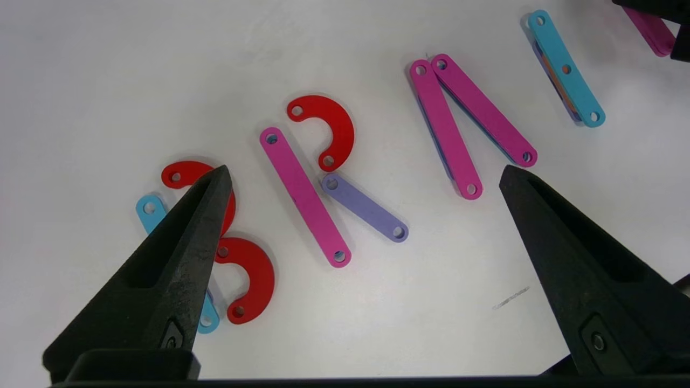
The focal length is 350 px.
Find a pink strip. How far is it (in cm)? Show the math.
Position in the image: (274, 143)
Endpoints: (266, 129), (344, 266)
Apparent size = √((344 - 266)² + (266 - 129)²) = 158 px
Actual size ≈ 13.1 cm
Depth = focal length · actual size / apparent size = 350 · 13.1 / 158 = 29.0 cm
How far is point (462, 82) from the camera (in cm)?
30.4
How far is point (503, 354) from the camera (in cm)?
30.9
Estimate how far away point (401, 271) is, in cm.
30.5
